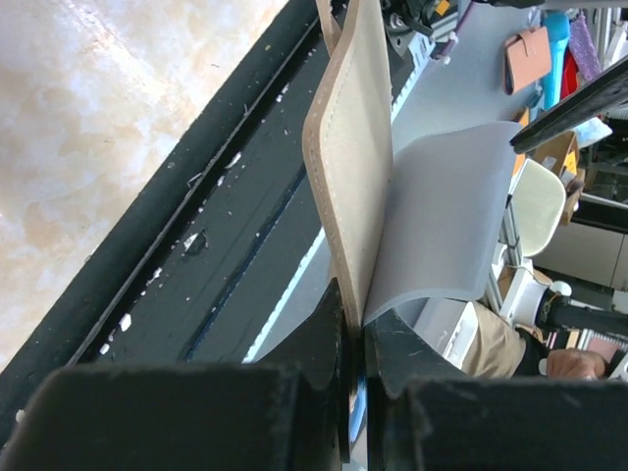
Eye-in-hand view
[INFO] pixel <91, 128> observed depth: 0.231 m
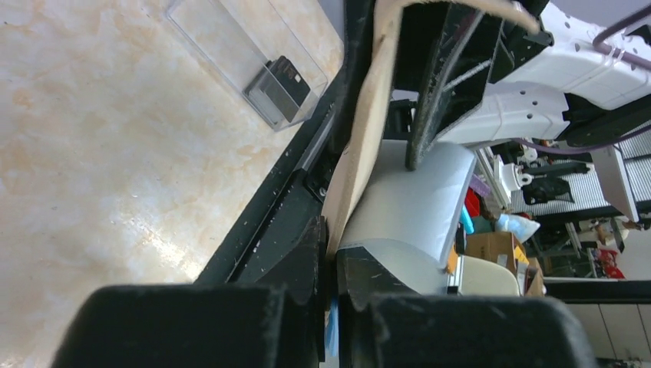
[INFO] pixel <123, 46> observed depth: 0.329 m
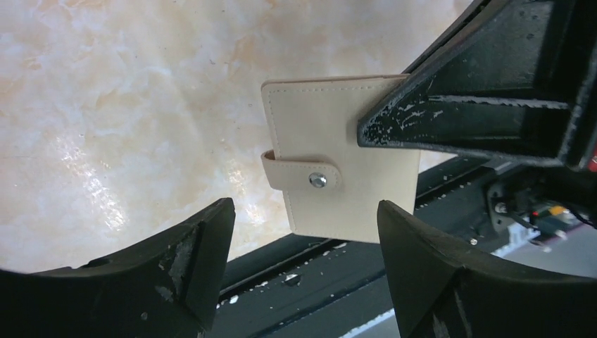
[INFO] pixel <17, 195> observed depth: 0.238 m
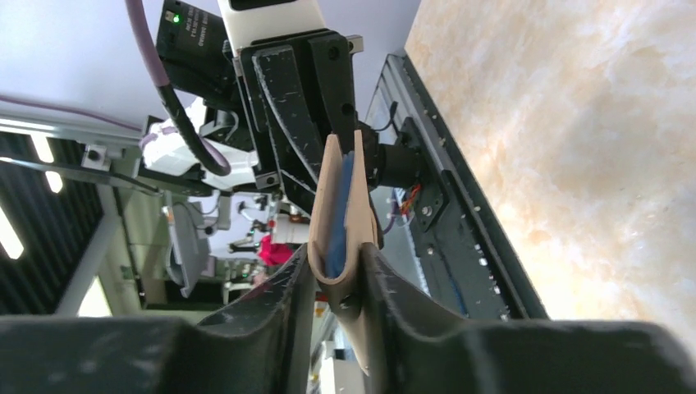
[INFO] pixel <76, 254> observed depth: 4.131 m
